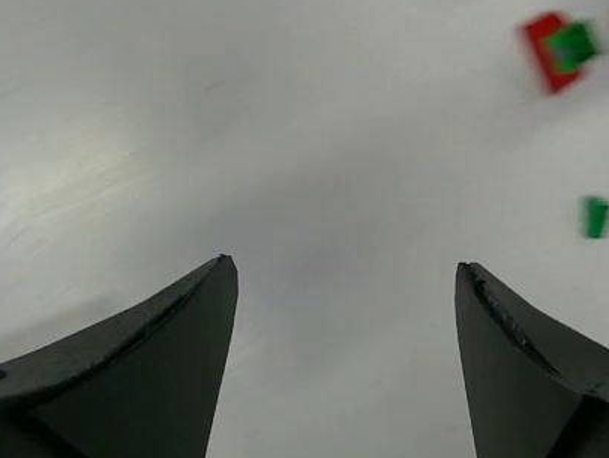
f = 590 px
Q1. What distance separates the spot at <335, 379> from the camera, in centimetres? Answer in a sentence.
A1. The camera is separated from the spot at <335, 379> by 43.1 centimetres.

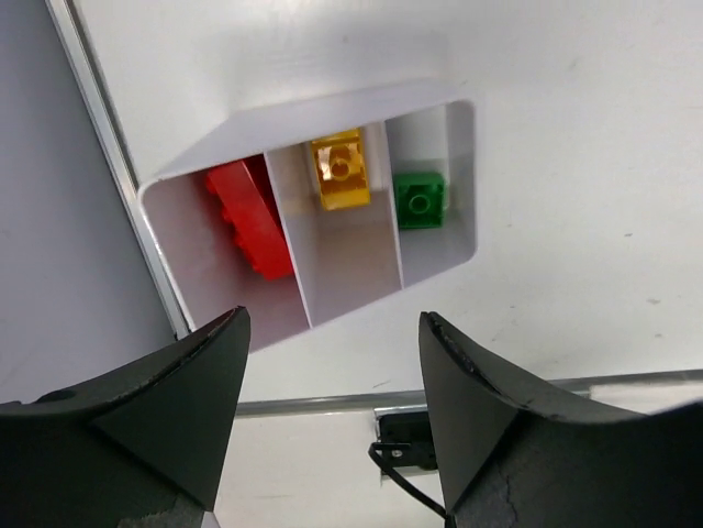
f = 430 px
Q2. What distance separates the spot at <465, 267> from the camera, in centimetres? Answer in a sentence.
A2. The camera is separated from the spot at <465, 267> by 33.9 centimetres.

